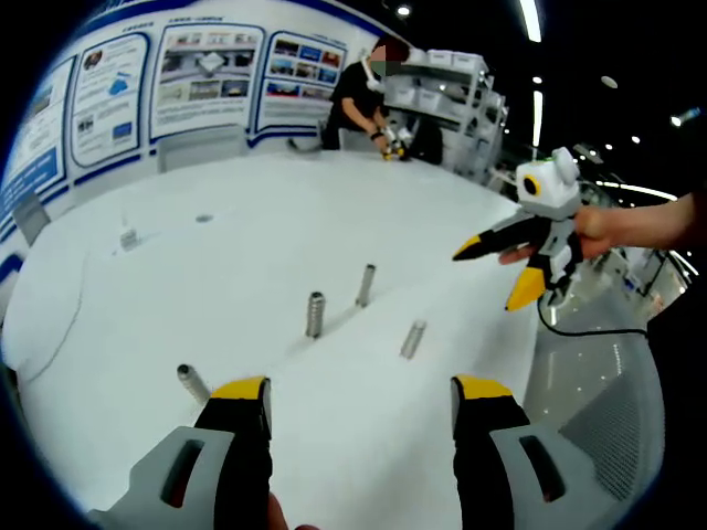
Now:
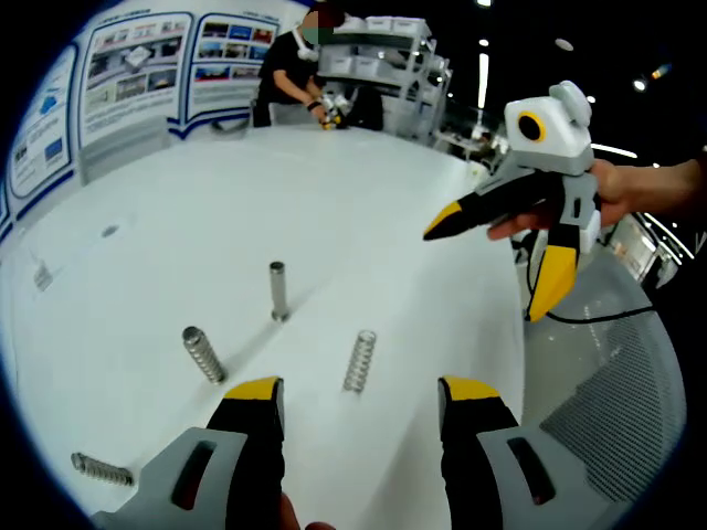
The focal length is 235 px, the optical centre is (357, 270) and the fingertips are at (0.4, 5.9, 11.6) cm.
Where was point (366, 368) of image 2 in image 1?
[416, 345]
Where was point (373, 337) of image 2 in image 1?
[424, 325]
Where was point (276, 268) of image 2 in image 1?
[370, 269]
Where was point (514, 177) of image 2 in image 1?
[520, 219]
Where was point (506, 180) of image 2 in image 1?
[514, 221]
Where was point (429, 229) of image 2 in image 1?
[457, 253]
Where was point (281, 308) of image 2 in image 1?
[363, 298]
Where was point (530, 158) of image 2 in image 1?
[531, 206]
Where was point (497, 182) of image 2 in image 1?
[508, 223]
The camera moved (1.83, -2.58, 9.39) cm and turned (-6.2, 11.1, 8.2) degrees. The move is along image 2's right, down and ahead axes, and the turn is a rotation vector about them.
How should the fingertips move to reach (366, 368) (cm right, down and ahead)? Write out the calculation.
In image 1: (416, 345)
Lens distortion: small
Without the rotation = (416, 345) rotated by (6.2, -11.1, -8.2) degrees = (376, 311)
Parallax in y = 311 - 368 = -57 px
Pixels from centre = 311 - 270 = 41 px
Depth = (focal length * move down - pixels from centre * move ahead) / parallax = (235 * (-2.58) - 41 * 9.39) / (-57) = (-606.3 - 384.99) / (-57) = -991.29 / (-57) = 17.4 cm
Right of the camera ≈ 0.7 cm
Down from the camera ≈ 7.8 cm
From the fingertips = (right, down, depth) - fingertips = (0.7, 7.8, 17.4) - (0.4, 5.9, 11.6) = (0.3, 1.9, 5.8) cm
Between the fingers? no
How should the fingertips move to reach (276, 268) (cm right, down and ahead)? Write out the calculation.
In image 1: (370, 269)
Lens distortion: small
Without the rotation = (370, 269) rotated by (6.2, -11.1, -8.2) degrees = (322, 245)
Parallax in x = 322 - 276 = 46 px
Pixels from centre = 322 - 357 = -35 px
Depth = (focal length * move right - pixels from centre * move ahead) / parallax = (235 * 1.83 - (-35) * 9.39) / 46 = (430.05 - (-328.65)) / 46 = 758.7 / 46 = 16.5 cm
Right of the camera ≈ -5.9 cm
Down from the camera ≈ -0.1 cm
From the fingertips = (right, down, depth) - fingertips = (-5.9, -0.1, 16.5) - (0.4, 5.9, 11.6) = (-6.3, -6.0, 4.9) cm
Between the fingers? no
